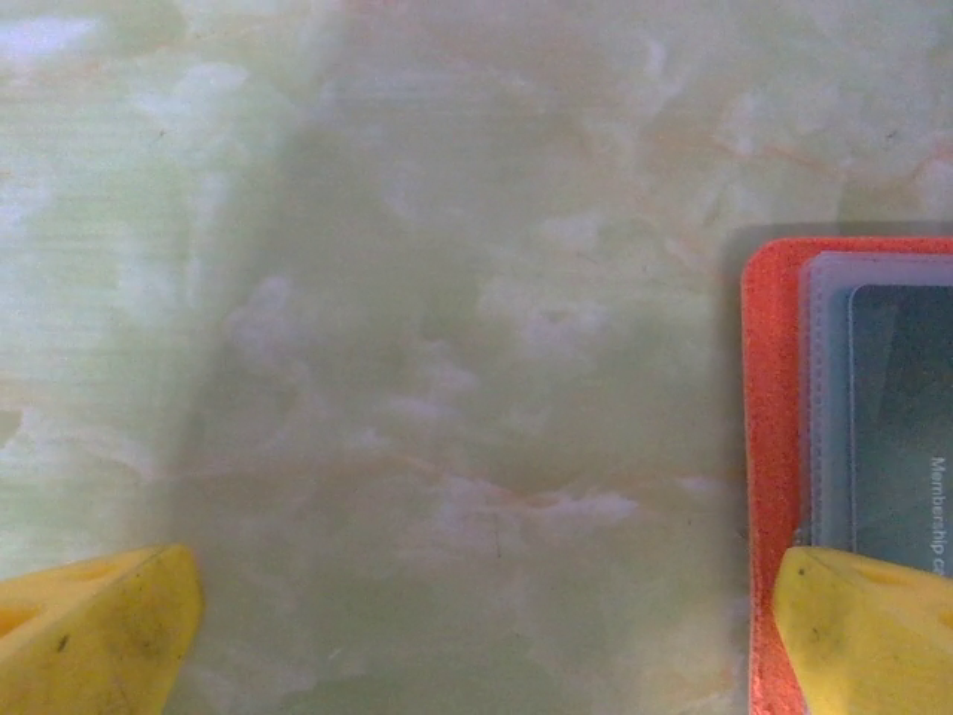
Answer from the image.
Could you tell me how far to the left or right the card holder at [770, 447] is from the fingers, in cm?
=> 4.9 cm right
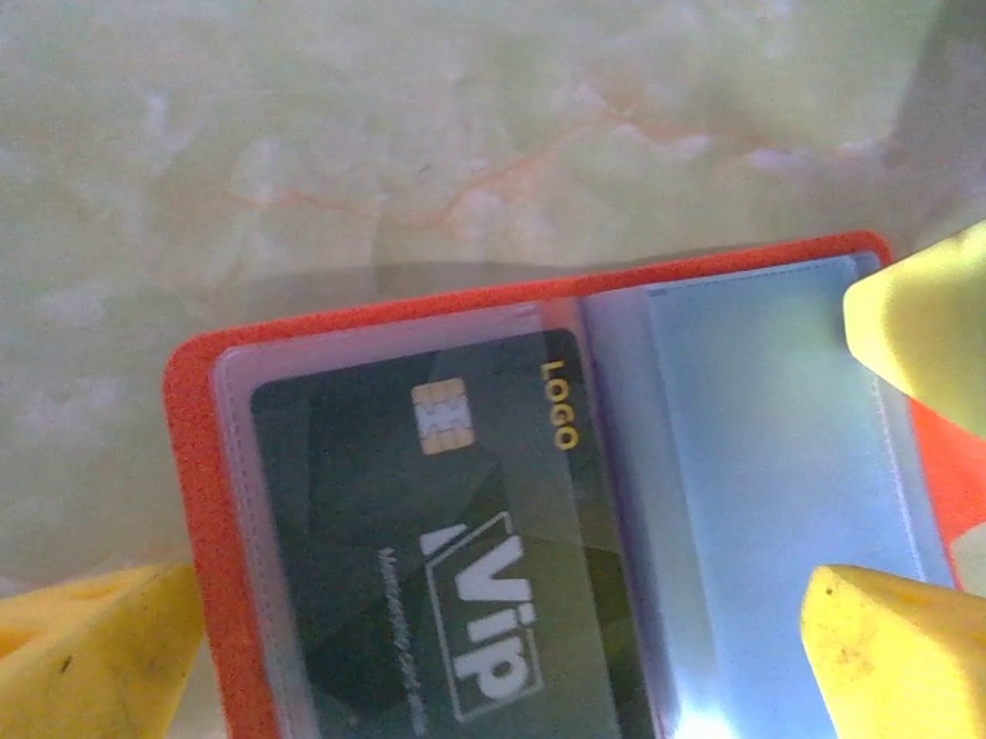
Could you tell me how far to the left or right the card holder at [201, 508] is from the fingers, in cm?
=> 4.4 cm left
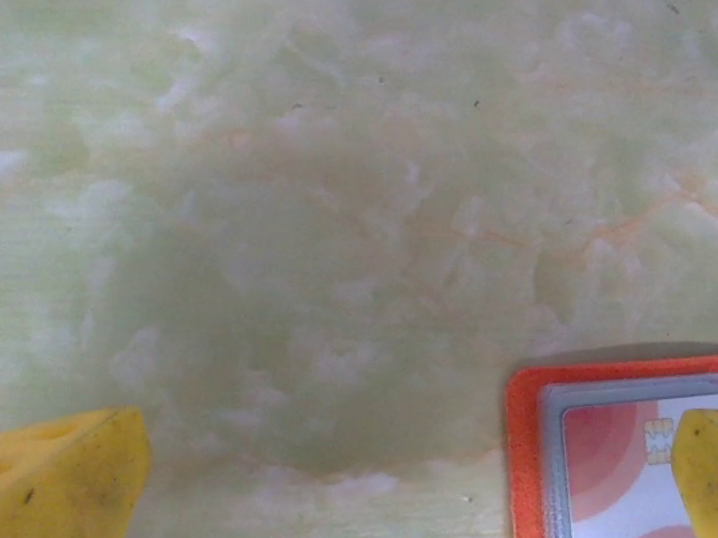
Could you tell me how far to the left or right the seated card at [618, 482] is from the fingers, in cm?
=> 5.5 cm right
